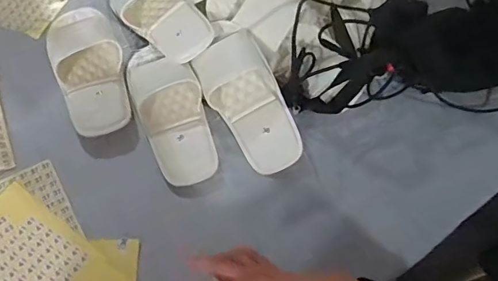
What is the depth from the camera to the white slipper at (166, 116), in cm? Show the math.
Edge pixels: (148, 45), (198, 183)
Actual size parallel to the image plane ≈ 20.5 cm
Size in pixels = √((198 - 148)² + (183 - 45)²) = 147 px
Focal length ≈ 430 px
Distance = focal length × actual size / size in pixels = 430 × 20.5 / 147 = 60.0 cm
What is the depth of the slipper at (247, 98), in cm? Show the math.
Edge pixels: (213, 22), (285, 169)
Actual size parallel to the image plane ≈ 23.1 cm
Size in pixels = √((285 - 213)² + (169 - 22)²) = 164 px
Distance = focal length × actual size / size in pixels = 430 × 23.1 / 164 = 60.6 cm
